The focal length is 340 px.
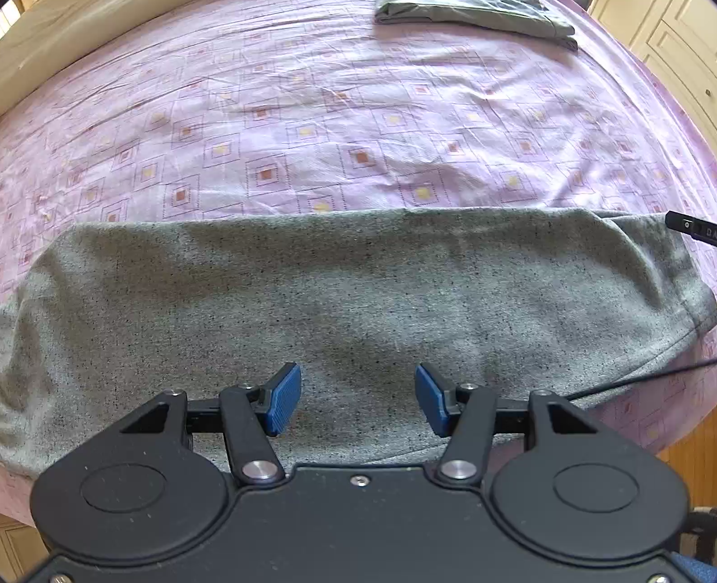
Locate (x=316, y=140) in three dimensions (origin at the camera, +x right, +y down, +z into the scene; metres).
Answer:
(-0.036, -0.131, 0.272)

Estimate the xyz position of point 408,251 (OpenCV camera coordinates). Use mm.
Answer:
(35, -28, 231)

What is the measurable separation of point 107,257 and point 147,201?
6.7 cm

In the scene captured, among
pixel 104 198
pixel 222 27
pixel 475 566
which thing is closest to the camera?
pixel 475 566

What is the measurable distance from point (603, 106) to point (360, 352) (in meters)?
0.43

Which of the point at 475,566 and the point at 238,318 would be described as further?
the point at 238,318

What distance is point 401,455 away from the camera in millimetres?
194

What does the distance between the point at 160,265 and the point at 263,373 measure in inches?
4.51

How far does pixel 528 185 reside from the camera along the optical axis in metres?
0.25

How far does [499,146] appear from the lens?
271 mm

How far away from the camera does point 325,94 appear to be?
0.29 m

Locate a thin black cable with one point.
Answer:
(637, 379)

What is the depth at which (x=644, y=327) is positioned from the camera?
0.21m

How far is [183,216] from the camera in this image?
253mm

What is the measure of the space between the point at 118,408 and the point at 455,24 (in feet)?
1.88

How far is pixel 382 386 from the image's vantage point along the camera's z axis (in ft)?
0.68

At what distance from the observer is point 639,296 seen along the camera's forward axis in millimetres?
216

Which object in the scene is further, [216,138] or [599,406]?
[216,138]
